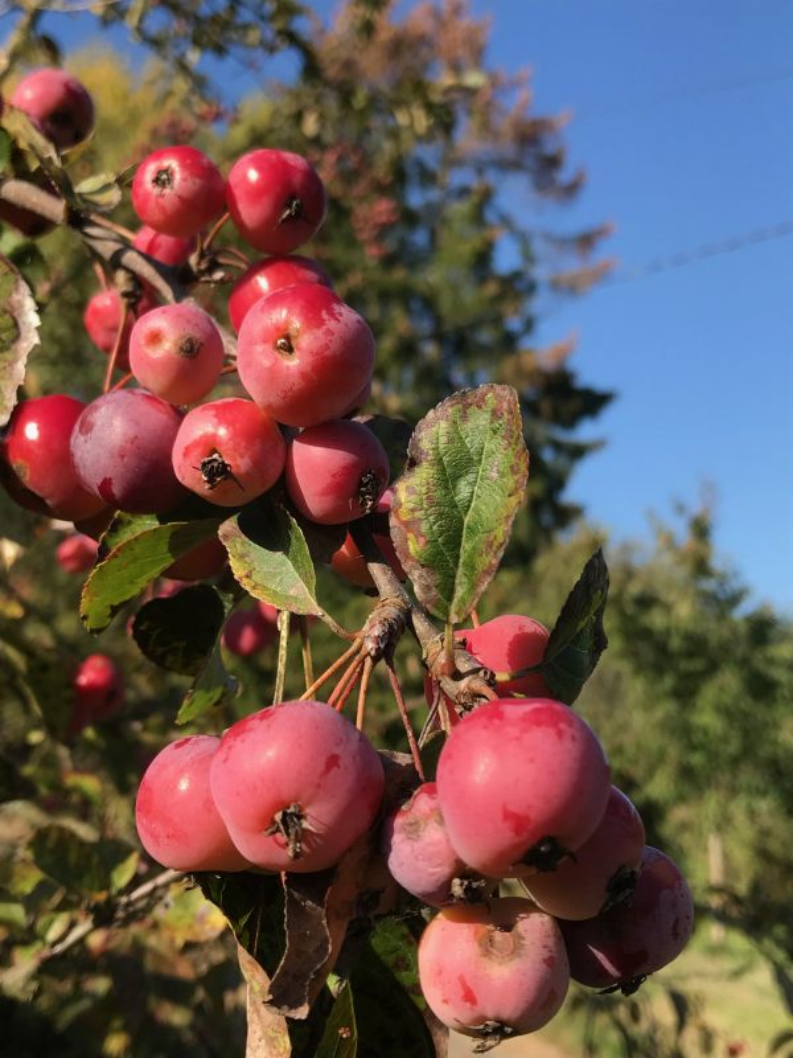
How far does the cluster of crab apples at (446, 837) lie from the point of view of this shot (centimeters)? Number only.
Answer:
20.0
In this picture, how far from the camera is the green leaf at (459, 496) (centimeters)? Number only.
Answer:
24.3
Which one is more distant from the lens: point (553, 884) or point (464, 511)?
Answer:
point (464, 511)
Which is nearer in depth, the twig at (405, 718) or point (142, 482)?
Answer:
twig at (405, 718)
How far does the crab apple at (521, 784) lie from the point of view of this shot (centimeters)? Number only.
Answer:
19.2
